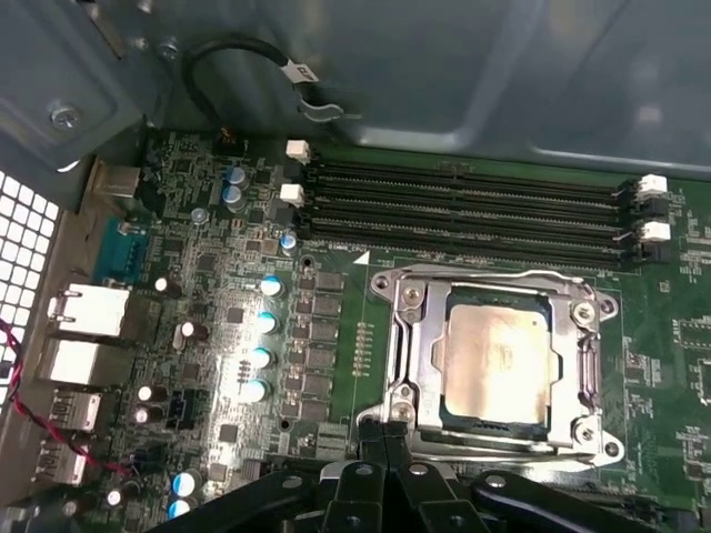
Question: How far from the cpu cover at pixel column 579, row 366 is pixel column 193, row 93? Round it.
Answer: 7 inches

Question: I want to know how far the cpu cover at pixel column 579, row 366 is from the camera. Round it.
Answer: 7 inches

Question: What's the camera's distance to pixel column 247, row 80? Round it.
Answer: 7 inches

Question: Measure how far pixel column 576, row 104 and pixel column 154, row 361 are from each other. Round it.
Answer: 7 inches

